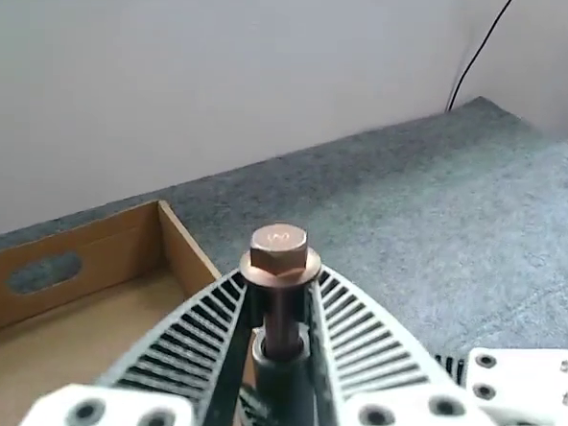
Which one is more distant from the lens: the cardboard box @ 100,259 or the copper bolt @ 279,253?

the cardboard box

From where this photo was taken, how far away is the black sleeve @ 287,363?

roughly 12.3 cm

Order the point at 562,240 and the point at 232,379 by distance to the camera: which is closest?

the point at 232,379

